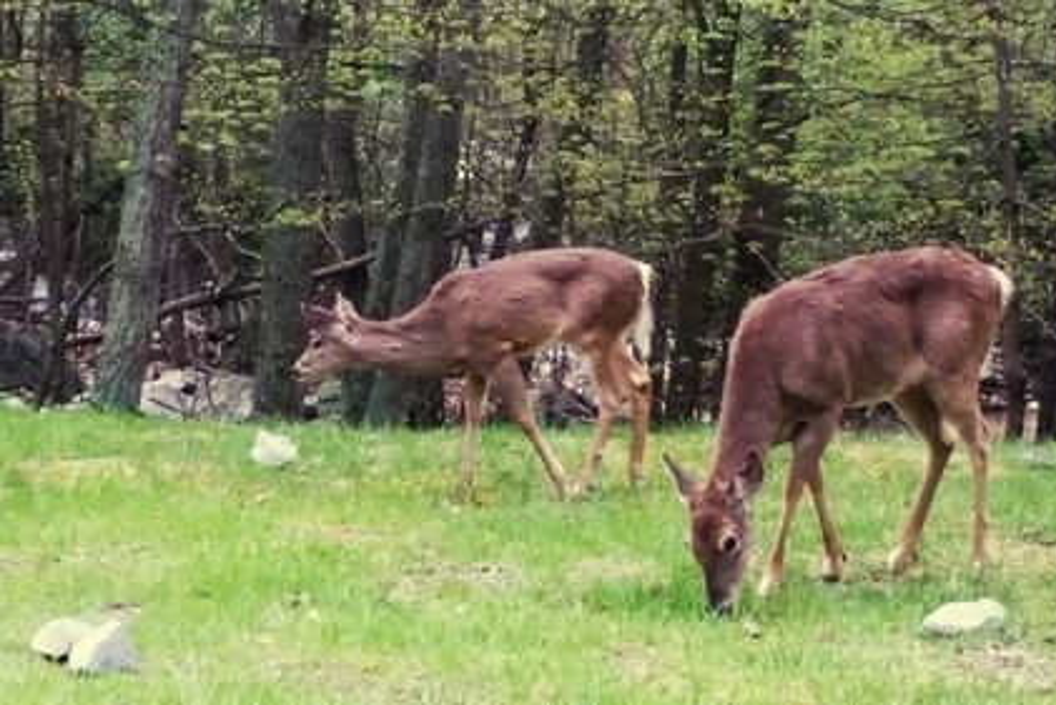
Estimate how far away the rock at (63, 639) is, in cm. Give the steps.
Opposite edges: (75, 617), (43, 658)
True span ~ 19.2 cm
Span in the image = sqrt((75 - 43)**2 + (658 - 617)**2) = 52 px
Focal length ~ 1950 px
Depth = focal length * true span / span in the image = 1950 * 19.2 / 52 = 720.0 cm
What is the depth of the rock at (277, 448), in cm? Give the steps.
Opposite edges: (250, 450), (297, 450)
True span ~ 31.1 cm
Span in the image = 297 - 250 = 47 px
Depth = focal length * true span / span in the image = 1950 * 31.1 / 47 = 1290.3 cm
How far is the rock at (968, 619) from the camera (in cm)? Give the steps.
Opposite edges: (920, 623), (1006, 612)
True span ~ 35.3 cm
Span in the image = sqrt((1006 - 920)**2 + (623 - 612)**2) = 87 px
Depth = focal length * true span / span in the image = 1950 * 35.3 / 87 = 791.2 cm
